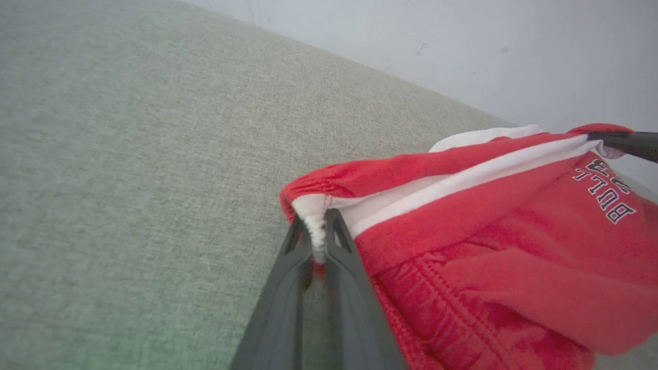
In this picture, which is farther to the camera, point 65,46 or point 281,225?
point 65,46

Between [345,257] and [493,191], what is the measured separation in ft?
0.392

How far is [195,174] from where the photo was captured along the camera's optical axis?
0.359 ft

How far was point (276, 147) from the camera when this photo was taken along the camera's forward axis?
0.135 metres

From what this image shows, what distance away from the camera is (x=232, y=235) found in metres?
0.098

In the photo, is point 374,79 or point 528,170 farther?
point 374,79

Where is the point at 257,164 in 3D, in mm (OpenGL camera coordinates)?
(-35, 10, -123)

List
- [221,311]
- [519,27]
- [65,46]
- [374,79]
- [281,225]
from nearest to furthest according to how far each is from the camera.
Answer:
[221,311] < [281,225] < [65,46] < [374,79] < [519,27]

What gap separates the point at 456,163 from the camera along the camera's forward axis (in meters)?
0.154

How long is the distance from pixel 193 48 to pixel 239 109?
67 millimetres

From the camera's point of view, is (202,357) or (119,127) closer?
(202,357)

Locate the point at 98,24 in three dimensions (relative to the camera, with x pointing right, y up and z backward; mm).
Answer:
(-146, 102, -155)

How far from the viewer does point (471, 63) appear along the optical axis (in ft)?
1.337

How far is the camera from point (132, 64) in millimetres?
140

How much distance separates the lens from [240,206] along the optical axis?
107 mm

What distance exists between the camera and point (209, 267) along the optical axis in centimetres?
8.9

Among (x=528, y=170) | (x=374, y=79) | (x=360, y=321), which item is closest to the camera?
(x=360, y=321)

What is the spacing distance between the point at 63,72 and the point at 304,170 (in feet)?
0.429

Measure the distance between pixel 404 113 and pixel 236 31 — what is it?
0.488ft

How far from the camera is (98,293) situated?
0.245 ft

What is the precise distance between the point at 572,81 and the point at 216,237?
588mm

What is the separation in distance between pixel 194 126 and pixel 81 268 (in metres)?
0.075

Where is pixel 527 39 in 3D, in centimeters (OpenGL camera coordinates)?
(29.7, 21.8, -37.3)
